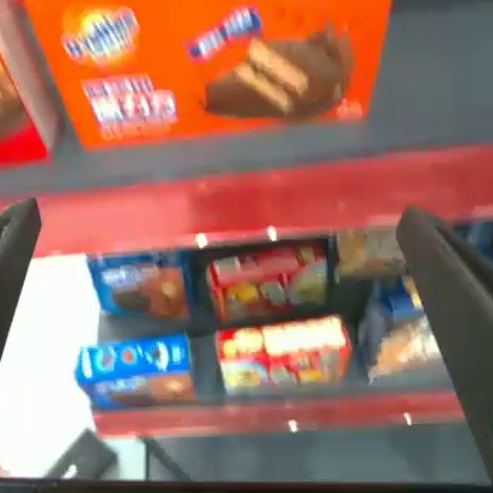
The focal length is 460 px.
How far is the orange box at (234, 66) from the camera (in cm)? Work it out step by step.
Real size ≈ 17.0 cm
Edges: (51, 66), (376, 66)
Size in pixels = 376 - 51 = 325 px
Depth = focal length × real size / size in pixels = 460 × 17.0 / 325 = 24.1 cm
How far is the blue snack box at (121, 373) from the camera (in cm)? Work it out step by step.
Real size ≈ 13.4 cm
Edges: (76, 379), (191, 366)
Size in pixels = √((191 - 76)² + (379 - 366)²) = 116 px
Depth = focal length × real size / size in pixels = 460 × 13.4 / 116 = 53.1 cm
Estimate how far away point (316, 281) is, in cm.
59.9
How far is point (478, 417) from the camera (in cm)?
9.1
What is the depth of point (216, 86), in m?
0.249
